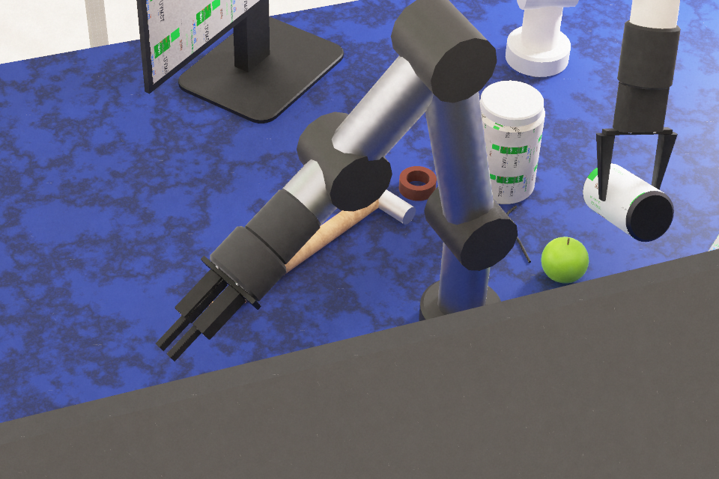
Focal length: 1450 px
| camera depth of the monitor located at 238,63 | 7.0 ft |
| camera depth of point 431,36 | 4.7 ft |
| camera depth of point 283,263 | 5.2 ft |
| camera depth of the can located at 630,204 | 5.8 ft |
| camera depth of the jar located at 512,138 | 6.2 ft |
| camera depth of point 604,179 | 5.9 ft |
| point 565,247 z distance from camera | 6.0 ft |
